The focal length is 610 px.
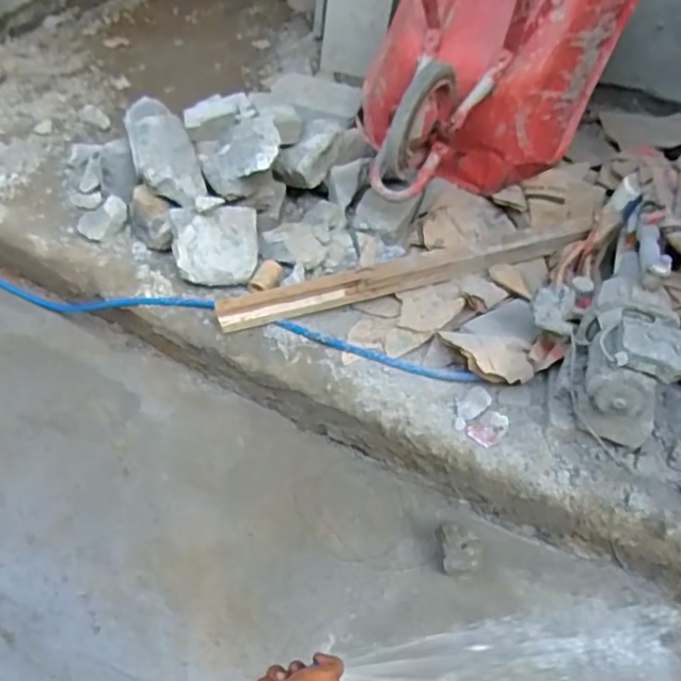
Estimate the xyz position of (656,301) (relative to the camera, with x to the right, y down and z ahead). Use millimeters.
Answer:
(643, -74, 1356)

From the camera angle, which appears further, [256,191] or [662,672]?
[256,191]

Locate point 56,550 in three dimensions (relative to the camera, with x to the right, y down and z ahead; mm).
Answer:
(-666, 492, 1327)

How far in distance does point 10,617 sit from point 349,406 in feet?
2.976

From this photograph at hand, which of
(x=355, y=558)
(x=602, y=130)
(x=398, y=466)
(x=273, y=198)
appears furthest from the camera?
(x=602, y=130)

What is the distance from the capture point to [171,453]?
1.541 metres

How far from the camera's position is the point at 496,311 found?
1613 mm

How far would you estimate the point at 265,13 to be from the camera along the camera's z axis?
8.244 feet

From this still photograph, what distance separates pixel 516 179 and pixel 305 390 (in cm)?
89.4

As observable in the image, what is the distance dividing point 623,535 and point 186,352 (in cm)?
113.0

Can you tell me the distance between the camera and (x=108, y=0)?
94.12 inches

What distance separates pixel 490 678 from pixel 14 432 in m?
1.293

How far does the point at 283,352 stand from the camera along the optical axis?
1.557 m

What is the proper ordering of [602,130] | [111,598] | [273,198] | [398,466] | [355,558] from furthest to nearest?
1. [602,130]
2. [273,198]
3. [398,466]
4. [355,558]
5. [111,598]

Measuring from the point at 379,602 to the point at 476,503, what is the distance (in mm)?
340

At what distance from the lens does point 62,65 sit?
2146mm

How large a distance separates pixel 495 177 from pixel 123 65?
1.359 metres

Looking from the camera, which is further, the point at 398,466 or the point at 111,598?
the point at 398,466

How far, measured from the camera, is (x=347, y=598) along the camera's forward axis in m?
1.333

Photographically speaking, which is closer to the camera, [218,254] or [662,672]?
[662,672]

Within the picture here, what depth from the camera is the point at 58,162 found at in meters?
1.873

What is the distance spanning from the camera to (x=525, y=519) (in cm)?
145.0

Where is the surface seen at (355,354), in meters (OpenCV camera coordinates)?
(0.034, 0.040, 1.564)
